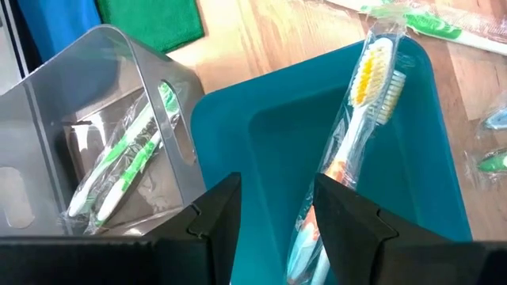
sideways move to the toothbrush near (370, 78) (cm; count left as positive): -4
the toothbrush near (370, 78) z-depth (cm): 12
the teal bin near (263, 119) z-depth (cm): 21
